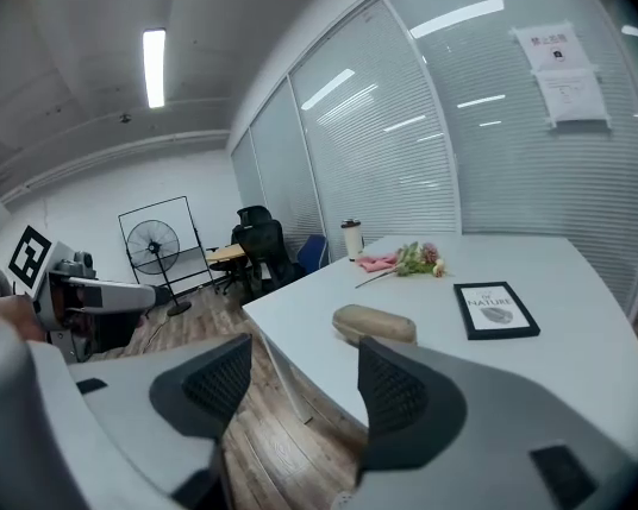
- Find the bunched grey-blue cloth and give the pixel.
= no bunched grey-blue cloth in view
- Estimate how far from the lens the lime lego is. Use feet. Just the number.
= lime lego not visible
- Report the depth value at point (x=204, y=238). Use feet. Just the number.
= 9.3
- Estimate depth: the case. Use feet. Just the number.
= 1.0
